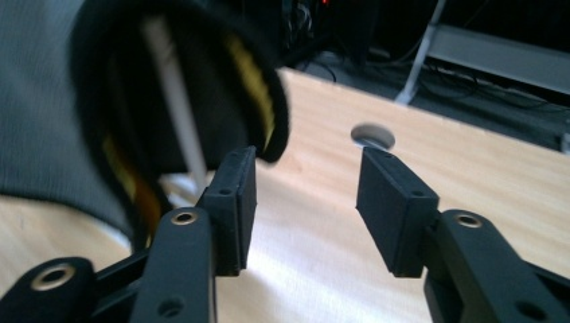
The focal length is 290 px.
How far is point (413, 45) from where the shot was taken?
173.4 centimetres

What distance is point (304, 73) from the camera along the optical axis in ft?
5.753

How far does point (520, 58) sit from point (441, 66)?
531 millimetres

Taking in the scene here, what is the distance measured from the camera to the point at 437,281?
0.069 m

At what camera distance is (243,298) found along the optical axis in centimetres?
20.2

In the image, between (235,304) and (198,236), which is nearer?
(198,236)

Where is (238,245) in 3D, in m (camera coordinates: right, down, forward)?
(-0.012, 0.022, 0.077)

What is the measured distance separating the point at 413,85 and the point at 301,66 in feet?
2.203

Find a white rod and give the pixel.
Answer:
(175, 88)

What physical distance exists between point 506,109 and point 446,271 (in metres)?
1.880

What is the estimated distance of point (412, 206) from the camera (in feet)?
0.237

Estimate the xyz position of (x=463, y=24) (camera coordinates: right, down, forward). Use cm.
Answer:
(92.6, -70.6, 150.3)

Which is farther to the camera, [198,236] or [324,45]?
[324,45]

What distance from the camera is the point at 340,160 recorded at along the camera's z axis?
30.4 cm

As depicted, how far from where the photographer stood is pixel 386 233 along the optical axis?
0.276 ft

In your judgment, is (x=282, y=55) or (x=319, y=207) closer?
(x=319, y=207)

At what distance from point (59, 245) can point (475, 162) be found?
0.392 meters

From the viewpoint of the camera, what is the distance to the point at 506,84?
5.376ft
